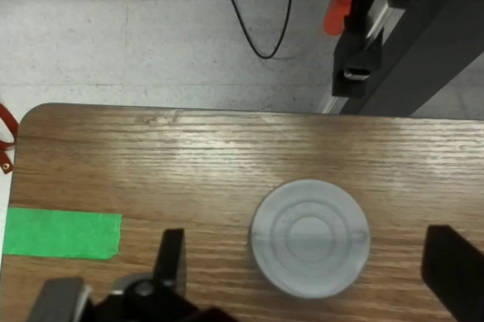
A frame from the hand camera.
Input: Before I do anything, I need to know how wide the grey cylinder is. No need to be exact.
Output: 0.04 metres
Input: Estimate how far from the lens the grey cylinder is. No need to be exact.
Output: 0.16 metres
